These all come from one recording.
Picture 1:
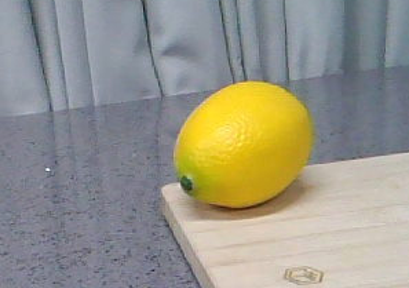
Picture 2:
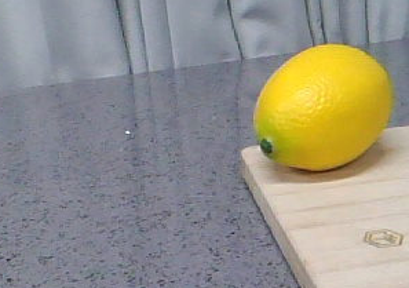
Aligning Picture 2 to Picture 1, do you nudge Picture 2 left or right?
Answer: left
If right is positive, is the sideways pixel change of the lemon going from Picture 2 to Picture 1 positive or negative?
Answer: negative
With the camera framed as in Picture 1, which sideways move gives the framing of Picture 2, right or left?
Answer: left
